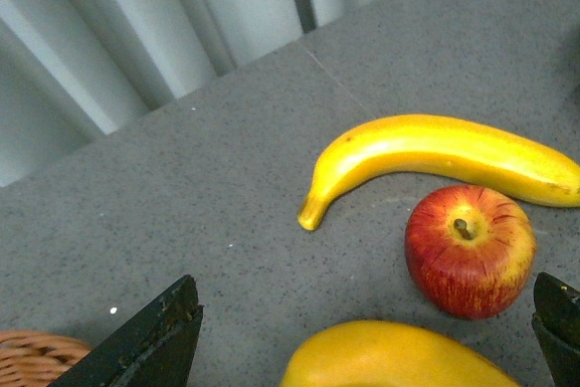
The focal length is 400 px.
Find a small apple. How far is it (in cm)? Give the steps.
Location: (469, 240)
Edges: (451, 314), (484, 187)
Span in pixels = sqrt((484 - 451)^2 + (314 - 187)^2) = 131 px
Physical span: about 7.3 cm
Depth = focal length * physical span / span in pixels = 400 * 7.3 / 131 = 22.3 cm
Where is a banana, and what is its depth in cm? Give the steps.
Location: (465, 150)
Edges: (313, 176), (562, 154)
Span in pixels = sqrt((562 - 313)^2 + (176 - 154)^2) = 250 px
Physical span: about 16.5 cm
Depth = focal length * physical span / span in pixels = 400 * 16.5 / 250 = 26.4 cm
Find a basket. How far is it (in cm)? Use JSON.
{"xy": [34, 356], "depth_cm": 20.3}
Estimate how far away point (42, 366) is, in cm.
20.0
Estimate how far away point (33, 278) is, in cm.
31.5
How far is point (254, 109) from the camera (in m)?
0.39
